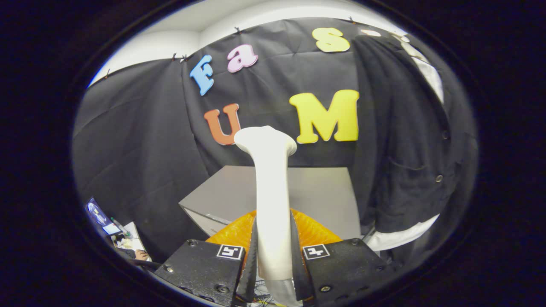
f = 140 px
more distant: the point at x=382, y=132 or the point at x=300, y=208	the point at x=300, y=208
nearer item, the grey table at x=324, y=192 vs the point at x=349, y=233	the point at x=349, y=233
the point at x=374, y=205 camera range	27cm
